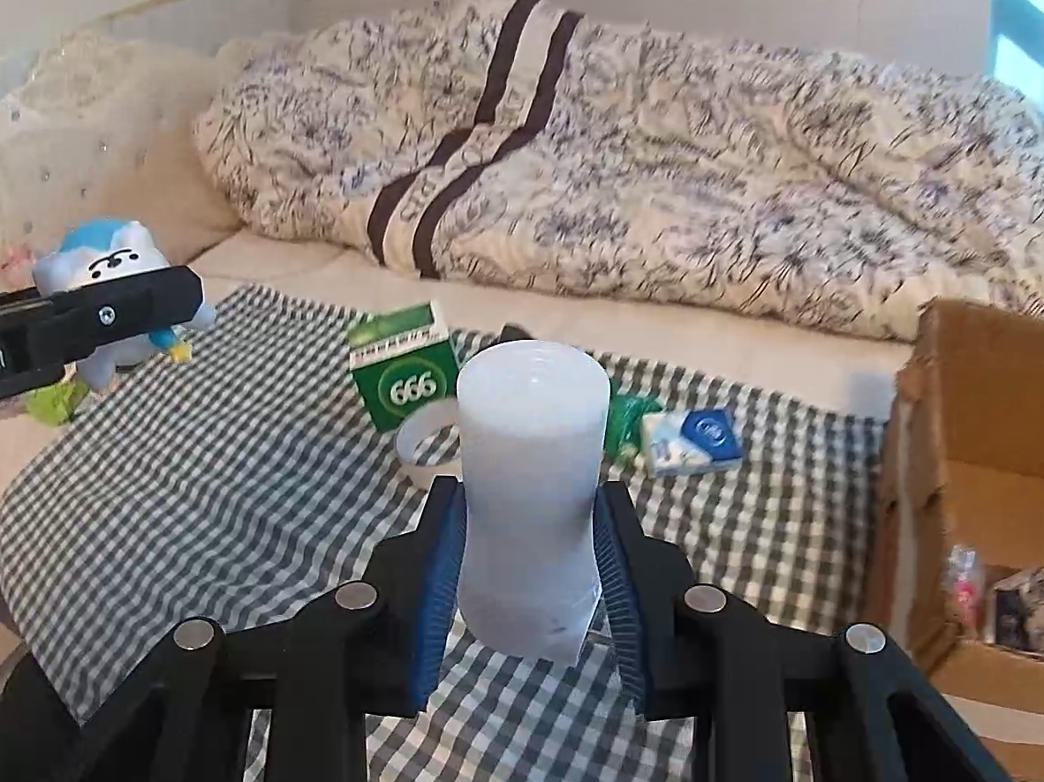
Q: Could the gripper sweep through the whole left half of the photo and hit the part of the checked cloth @ (232, 484)?
A: yes
Q: A person stands in front of the camera, facing it. Which of their hands, right or left, is nearer to the checked cloth @ (232, 484)?
A: right
